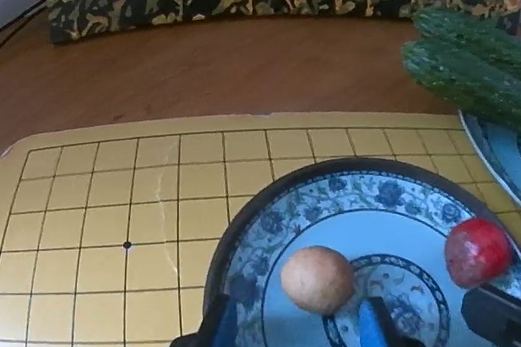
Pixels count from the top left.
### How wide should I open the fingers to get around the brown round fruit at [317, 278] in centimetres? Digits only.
2.6

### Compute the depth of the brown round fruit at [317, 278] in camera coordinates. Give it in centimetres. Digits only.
13.1

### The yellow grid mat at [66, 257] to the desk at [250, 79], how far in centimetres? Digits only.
15.9

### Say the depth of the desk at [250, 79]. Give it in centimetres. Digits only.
23.7

